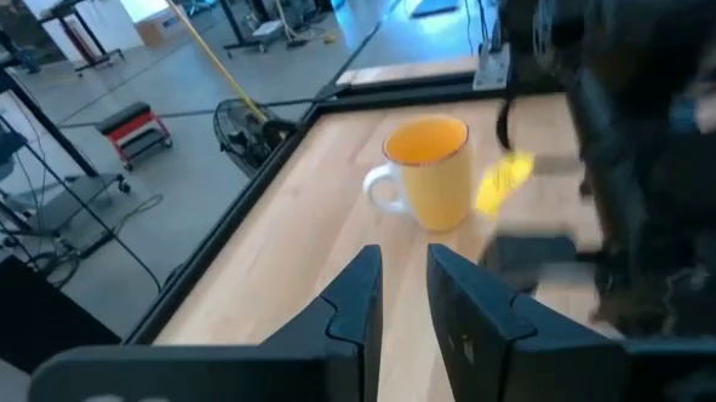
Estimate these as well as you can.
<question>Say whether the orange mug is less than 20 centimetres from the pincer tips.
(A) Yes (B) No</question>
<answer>B</answer>
